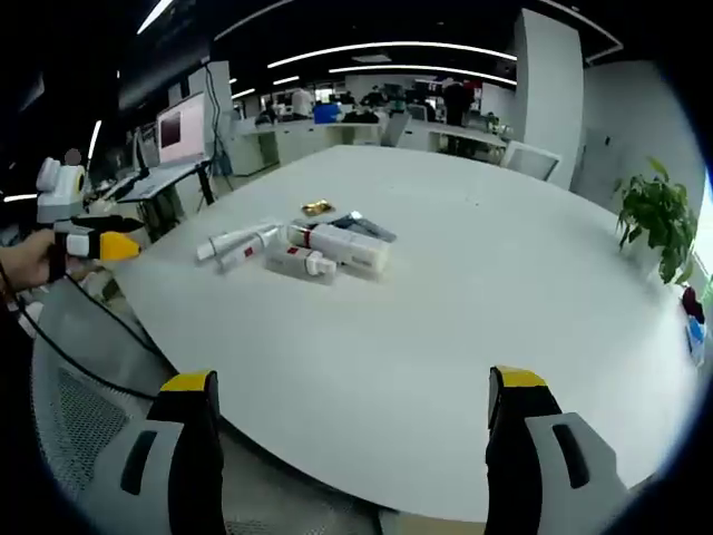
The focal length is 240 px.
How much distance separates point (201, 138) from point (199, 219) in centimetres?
28.5

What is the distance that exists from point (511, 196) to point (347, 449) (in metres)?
0.73

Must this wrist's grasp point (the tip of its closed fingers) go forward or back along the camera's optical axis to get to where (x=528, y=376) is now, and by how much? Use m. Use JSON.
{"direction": "back", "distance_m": 0.049}

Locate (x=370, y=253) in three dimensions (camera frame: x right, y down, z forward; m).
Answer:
(0.024, -0.021, 0.320)

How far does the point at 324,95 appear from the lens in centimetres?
452.0

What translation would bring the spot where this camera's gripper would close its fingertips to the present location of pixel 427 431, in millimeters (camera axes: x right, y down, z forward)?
(56, 91, 40)

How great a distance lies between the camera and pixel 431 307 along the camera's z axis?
28.3 cm

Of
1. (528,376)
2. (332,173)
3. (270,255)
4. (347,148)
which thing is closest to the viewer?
(528,376)

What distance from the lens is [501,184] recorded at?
2.158ft

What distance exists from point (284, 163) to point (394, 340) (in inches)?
122.17

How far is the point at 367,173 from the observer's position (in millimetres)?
713

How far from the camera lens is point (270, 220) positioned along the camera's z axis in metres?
0.49

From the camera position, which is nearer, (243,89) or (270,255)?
(270,255)

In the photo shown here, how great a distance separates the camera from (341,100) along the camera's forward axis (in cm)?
456.9

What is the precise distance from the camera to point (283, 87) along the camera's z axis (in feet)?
13.99

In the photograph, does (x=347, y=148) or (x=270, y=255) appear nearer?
(x=270, y=255)

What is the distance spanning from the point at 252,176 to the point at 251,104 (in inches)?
112.21

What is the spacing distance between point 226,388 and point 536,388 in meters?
0.27

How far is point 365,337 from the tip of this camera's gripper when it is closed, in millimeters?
130

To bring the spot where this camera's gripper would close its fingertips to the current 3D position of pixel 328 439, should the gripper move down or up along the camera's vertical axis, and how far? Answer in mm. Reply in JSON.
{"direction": "down", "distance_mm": 95}

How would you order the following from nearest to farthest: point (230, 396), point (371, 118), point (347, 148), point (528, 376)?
point (528, 376) < point (230, 396) < point (347, 148) < point (371, 118)

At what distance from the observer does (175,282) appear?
0.34m

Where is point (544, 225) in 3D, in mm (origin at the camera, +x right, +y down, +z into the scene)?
(480, -109, 442)

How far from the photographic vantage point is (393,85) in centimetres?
410.4

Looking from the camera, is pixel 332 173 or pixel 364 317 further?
pixel 332 173

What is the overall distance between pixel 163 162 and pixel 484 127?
3.91 metres

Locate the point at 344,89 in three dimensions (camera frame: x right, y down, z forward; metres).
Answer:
(-0.186, -4.239, 4.408)
